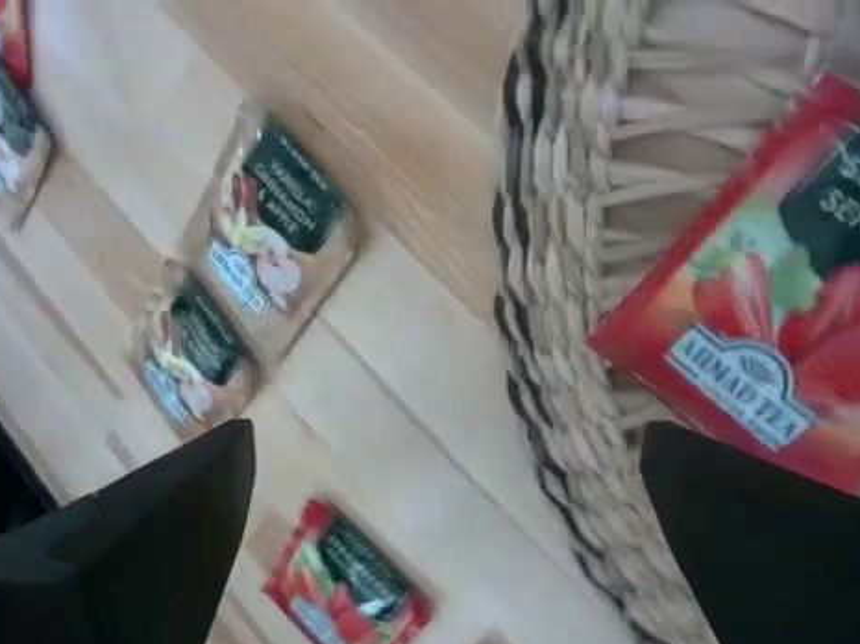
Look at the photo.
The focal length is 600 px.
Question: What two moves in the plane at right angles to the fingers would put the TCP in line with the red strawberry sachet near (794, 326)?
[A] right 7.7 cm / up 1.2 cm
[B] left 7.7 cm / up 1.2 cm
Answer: A

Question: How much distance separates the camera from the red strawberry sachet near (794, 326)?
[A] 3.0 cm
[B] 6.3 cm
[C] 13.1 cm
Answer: C

